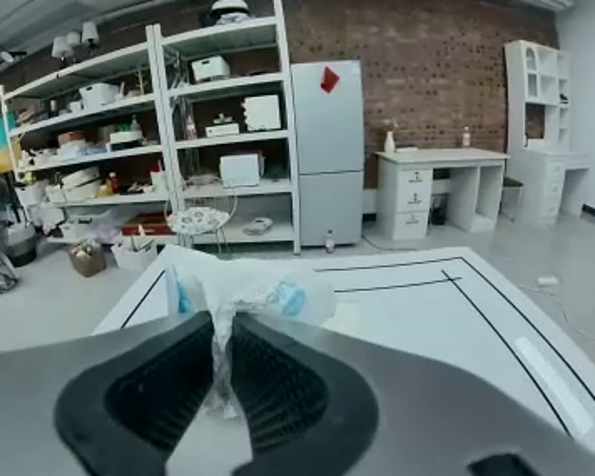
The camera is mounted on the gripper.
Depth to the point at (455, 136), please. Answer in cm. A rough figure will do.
roughly 255 cm
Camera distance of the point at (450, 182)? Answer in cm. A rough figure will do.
roughly 260 cm
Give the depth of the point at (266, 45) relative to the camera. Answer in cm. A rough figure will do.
roughly 194 cm
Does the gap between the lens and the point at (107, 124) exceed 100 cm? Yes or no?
yes
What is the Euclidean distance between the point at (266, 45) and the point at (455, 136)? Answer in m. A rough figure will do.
roughly 2.20 m
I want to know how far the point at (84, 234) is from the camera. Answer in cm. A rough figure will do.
roughly 192 cm
